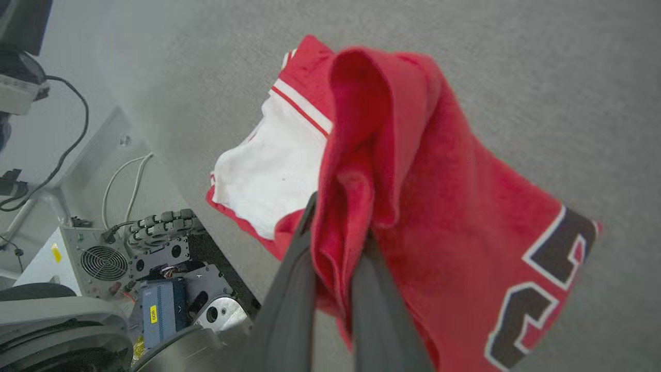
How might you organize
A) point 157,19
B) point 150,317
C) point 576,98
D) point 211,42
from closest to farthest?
point 576,98, point 211,42, point 157,19, point 150,317

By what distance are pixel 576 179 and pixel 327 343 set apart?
0.20 meters

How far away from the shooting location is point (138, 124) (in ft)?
1.09

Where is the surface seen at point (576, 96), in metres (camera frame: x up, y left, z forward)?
(0.056, -0.162, 0.159)

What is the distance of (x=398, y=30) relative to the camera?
213 mm

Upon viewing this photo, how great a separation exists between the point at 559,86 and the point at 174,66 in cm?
38.2

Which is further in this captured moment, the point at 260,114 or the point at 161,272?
the point at 161,272

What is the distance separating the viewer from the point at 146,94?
1.073ft

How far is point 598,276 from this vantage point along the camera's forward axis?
13.8 centimetres

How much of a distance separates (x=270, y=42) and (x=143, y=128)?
206 millimetres

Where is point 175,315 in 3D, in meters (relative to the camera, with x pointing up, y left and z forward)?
(-0.264, 0.301, 0.489)

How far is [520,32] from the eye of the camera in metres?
0.18

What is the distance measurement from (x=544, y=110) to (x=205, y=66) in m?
0.32

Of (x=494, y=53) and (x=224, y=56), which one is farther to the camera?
(x=224, y=56)

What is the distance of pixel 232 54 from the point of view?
27.6 cm

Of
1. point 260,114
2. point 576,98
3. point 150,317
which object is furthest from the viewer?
point 150,317

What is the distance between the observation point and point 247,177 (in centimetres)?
21.8

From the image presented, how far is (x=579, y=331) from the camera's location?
0.14 m

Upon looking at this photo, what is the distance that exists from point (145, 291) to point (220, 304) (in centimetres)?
17.6

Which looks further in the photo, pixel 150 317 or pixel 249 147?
pixel 150 317

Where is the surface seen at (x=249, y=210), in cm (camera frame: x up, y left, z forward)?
(-2.4, 6.6, 21.2)

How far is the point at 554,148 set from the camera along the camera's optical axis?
0.16m

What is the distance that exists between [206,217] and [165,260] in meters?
0.37
